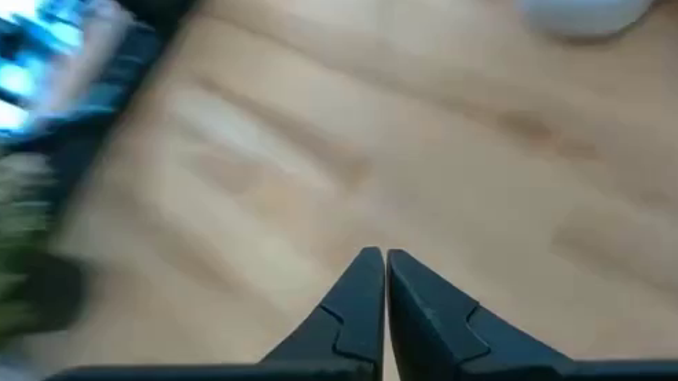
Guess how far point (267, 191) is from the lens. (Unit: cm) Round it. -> Maybe 35 cm.
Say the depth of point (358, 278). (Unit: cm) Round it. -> The camera is 8 cm from point (358, 278).
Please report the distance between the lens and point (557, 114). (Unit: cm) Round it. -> 27 cm, roughly.
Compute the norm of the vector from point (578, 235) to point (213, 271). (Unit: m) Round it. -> It's about 0.25 m.
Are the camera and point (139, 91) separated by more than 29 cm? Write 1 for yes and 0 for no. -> 1
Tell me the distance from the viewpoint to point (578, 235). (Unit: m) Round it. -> Roughly 0.24 m from the viewpoint.
